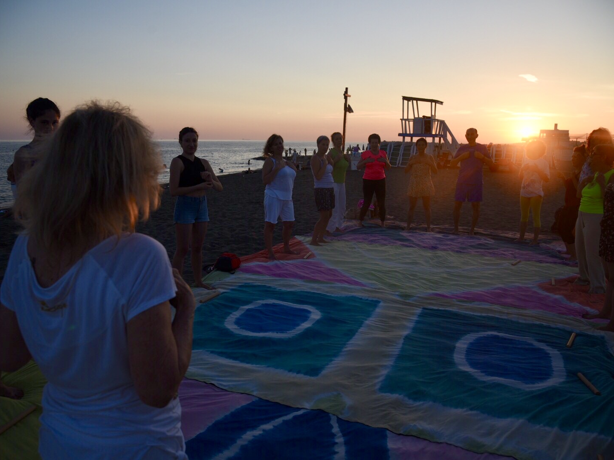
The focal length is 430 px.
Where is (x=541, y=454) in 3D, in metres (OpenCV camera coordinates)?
(1.35, 1.30, 2.50)

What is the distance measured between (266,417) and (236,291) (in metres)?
2.40

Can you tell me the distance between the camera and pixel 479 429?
269 centimetres

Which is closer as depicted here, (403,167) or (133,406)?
(133,406)

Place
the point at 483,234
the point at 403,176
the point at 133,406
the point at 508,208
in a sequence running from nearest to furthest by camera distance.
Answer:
the point at 133,406 → the point at 483,234 → the point at 508,208 → the point at 403,176

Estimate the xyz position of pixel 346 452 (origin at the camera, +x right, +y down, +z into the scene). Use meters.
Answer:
(0.23, 1.31, 2.52)

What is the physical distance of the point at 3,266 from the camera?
6.35m

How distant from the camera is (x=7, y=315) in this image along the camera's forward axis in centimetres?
128

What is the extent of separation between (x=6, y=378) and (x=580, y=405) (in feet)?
13.3

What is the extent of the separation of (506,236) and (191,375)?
6.90 meters

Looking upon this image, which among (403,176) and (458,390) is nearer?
(458,390)

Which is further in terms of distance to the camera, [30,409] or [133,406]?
[30,409]

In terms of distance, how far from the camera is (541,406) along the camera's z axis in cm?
289

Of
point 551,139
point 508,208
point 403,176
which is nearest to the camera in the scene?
point 508,208

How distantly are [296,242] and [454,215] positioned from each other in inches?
129

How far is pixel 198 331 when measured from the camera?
13.4ft

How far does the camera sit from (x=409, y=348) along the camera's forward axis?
3.75m

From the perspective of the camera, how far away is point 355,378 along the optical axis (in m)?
3.26

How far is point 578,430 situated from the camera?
2660 mm

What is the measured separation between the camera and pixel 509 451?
2510 millimetres

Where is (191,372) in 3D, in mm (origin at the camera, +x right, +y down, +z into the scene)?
(-910, 1120, 3351)

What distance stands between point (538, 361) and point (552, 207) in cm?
1053

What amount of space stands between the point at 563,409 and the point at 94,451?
9.48 ft
